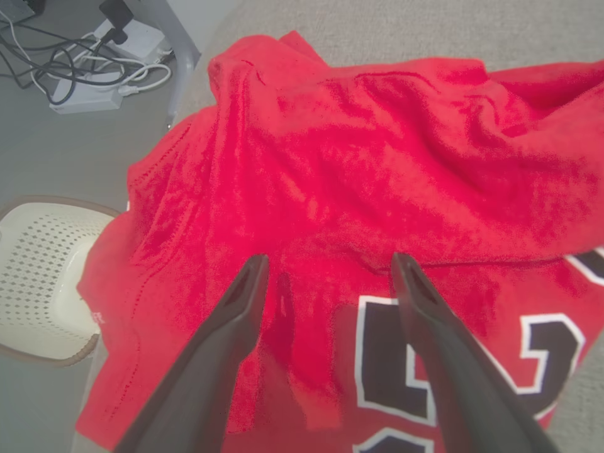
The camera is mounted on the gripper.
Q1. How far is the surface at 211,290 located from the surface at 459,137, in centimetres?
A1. They're about 11.4 cm apart.

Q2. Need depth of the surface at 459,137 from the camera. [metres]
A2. The surface at 459,137 sits about 0.103 m away.

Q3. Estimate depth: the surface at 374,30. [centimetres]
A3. 21.1 cm or so.

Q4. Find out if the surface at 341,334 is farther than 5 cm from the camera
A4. yes

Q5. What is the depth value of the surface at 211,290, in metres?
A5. 0.136 m.

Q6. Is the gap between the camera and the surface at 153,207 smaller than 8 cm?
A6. no

